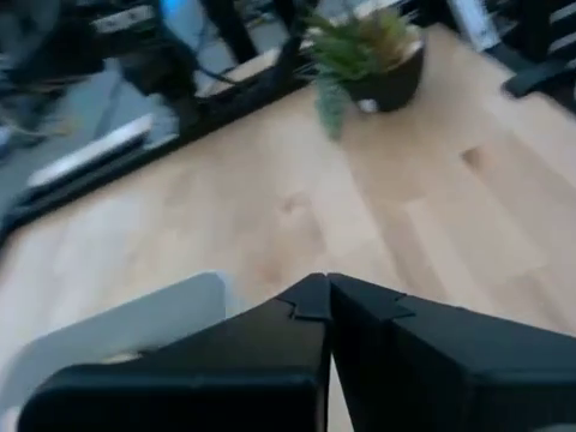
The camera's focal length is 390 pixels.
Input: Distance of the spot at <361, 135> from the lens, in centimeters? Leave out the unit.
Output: 42.0
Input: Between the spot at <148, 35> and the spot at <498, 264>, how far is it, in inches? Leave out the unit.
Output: 12.9
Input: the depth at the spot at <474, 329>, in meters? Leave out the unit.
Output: 0.062
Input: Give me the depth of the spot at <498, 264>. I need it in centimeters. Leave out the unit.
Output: 26.6
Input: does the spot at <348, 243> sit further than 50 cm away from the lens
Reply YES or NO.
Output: NO
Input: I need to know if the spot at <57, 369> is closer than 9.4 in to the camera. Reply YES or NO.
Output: NO
